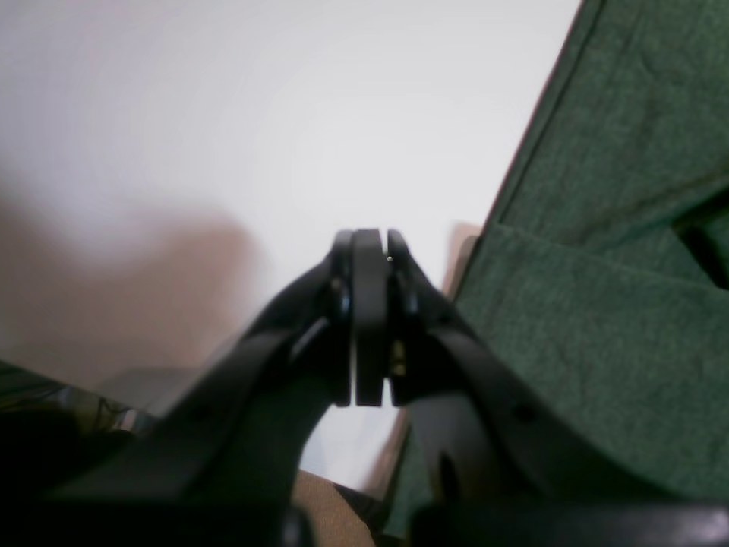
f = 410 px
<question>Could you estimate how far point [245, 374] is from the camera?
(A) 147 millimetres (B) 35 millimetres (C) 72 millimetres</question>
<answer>(C)</answer>
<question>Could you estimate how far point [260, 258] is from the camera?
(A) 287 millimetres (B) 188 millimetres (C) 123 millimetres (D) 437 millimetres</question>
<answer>(B)</answer>
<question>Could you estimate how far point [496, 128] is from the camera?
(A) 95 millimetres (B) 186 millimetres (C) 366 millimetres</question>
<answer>(B)</answer>
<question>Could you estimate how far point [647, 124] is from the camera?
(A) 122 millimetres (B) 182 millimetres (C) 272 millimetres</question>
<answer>(B)</answer>
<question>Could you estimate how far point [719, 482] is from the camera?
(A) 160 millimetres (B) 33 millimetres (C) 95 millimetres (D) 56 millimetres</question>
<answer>(A)</answer>
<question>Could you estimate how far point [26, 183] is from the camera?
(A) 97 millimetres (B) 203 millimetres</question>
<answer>(B)</answer>
